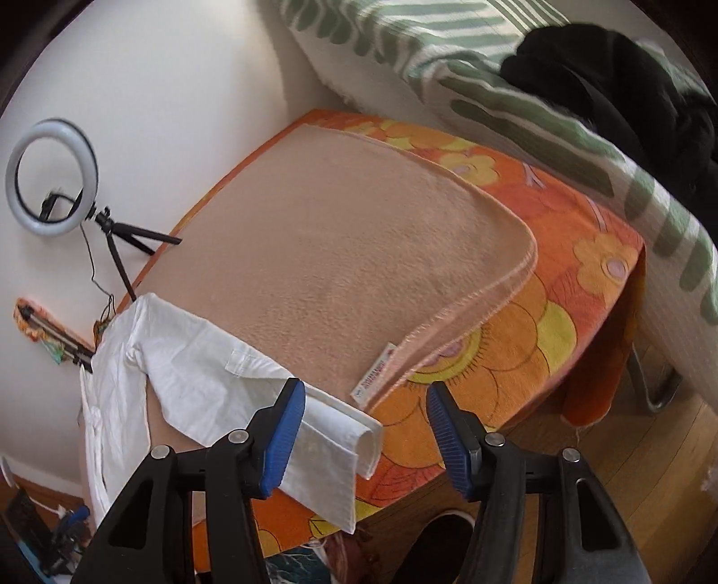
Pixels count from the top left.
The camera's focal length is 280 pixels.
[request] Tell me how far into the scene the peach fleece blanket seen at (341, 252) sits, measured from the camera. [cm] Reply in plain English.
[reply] Measured from the camera, the peach fleece blanket seen at (341, 252) is 21.1 cm away.
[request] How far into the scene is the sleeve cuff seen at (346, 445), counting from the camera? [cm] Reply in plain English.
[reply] The sleeve cuff seen at (346, 445) is at a depth of 12.3 cm.
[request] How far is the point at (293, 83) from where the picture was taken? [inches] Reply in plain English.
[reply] The distance between the lens and the point at (293, 83) is 18.2 in.
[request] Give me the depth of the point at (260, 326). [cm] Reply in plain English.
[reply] From the lens, the point at (260, 326) is about 21.1 cm away.
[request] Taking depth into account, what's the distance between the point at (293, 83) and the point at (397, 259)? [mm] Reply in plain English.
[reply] The vector from the point at (293, 83) to the point at (397, 259) has a length of 588 mm.
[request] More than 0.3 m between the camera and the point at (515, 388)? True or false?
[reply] false
